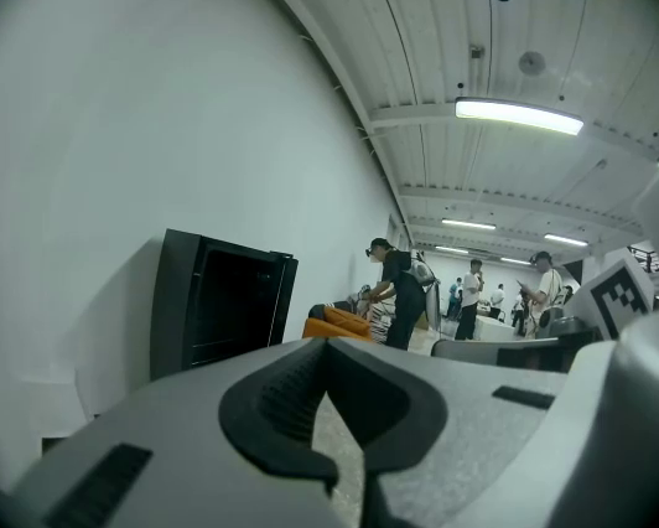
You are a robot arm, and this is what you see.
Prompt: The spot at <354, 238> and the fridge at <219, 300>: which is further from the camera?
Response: The spot at <354, 238>.

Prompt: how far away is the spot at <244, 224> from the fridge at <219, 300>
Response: 44 centimetres.

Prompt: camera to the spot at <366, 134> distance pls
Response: 203 centimetres.

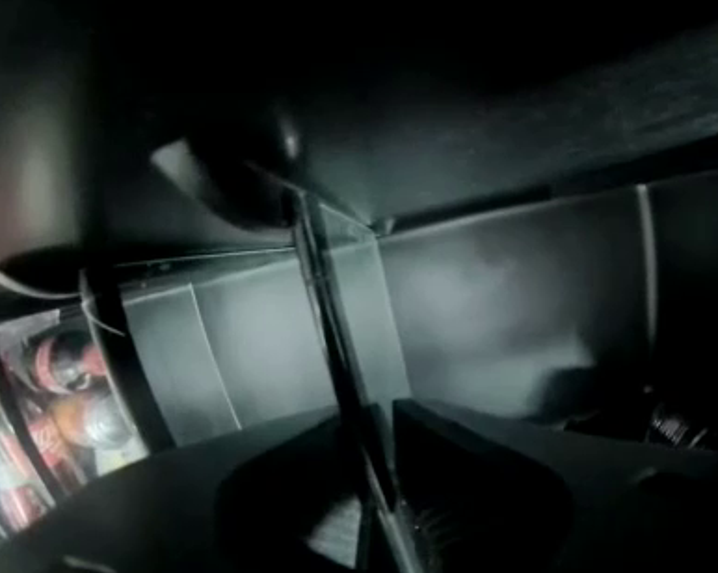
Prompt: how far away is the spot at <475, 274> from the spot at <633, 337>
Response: 24 centimetres.

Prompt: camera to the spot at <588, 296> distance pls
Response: 27 centimetres.

